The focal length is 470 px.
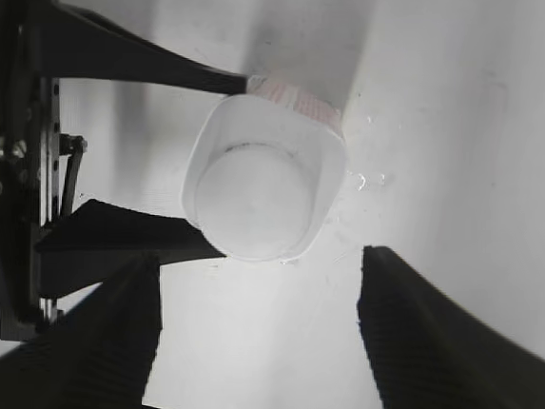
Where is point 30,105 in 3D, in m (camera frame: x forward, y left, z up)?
(0.165, 0.086, 0.035)

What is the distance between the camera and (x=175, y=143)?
10.80 inches

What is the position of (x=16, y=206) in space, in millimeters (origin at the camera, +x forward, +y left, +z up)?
(170, 93, -1)

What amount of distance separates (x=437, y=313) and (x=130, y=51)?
123mm

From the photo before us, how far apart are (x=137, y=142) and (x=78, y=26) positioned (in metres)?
0.133

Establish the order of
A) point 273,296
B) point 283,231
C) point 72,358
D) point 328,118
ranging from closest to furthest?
point 72,358, point 283,231, point 328,118, point 273,296

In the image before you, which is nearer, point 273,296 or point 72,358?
point 72,358

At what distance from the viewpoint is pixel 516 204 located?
26.2 centimetres

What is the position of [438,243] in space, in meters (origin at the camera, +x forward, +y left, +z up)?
(0.277, -0.097, -0.023)

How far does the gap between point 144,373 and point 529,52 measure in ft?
0.758

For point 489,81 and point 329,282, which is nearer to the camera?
point 489,81

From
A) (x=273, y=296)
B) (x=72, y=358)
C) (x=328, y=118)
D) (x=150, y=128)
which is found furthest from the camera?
(x=273, y=296)

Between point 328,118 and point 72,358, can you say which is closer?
point 72,358

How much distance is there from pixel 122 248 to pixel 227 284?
14.0 centimetres

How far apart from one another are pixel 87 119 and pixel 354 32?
0.162 meters

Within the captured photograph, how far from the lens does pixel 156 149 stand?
10.92 inches

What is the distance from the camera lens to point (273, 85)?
195mm

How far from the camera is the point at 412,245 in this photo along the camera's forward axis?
279 millimetres

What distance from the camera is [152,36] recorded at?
0.254 metres

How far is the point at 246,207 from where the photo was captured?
0.144 metres

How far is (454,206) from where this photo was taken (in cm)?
26.7

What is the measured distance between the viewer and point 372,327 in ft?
0.365

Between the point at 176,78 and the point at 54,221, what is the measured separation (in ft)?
0.260
